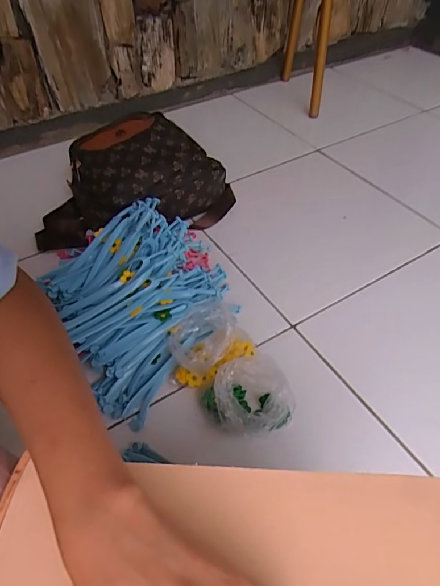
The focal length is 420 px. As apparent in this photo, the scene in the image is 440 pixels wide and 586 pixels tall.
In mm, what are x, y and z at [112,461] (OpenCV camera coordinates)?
(-60, 95, 239)

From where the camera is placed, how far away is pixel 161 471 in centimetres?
28.0

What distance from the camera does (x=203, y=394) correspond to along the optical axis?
22.83 inches

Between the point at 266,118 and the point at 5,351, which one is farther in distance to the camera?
the point at 266,118

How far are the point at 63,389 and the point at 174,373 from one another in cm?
33.4

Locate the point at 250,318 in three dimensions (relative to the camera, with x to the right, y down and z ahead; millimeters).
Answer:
(52, 42, 707)

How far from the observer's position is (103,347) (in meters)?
0.56

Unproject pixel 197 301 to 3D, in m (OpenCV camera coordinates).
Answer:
(-0.032, 0.011, 0.588)

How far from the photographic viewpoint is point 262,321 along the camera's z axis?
70.8 centimetres

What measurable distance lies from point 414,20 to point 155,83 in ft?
3.07

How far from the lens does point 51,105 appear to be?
0.96m

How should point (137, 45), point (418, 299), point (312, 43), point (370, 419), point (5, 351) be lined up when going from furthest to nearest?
point (312, 43)
point (137, 45)
point (418, 299)
point (370, 419)
point (5, 351)

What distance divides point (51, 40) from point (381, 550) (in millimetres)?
1050

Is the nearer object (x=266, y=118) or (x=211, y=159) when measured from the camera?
(x=211, y=159)

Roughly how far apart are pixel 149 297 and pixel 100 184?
9.96 inches

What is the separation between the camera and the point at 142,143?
0.72 metres

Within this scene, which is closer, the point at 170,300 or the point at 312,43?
the point at 170,300

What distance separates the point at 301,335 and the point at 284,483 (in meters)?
0.39

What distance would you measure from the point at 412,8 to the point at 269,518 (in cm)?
160.0

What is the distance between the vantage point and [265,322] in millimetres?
707

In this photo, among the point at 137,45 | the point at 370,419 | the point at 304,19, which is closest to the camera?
the point at 370,419

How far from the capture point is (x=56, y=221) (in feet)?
2.62

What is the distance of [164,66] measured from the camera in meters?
1.06
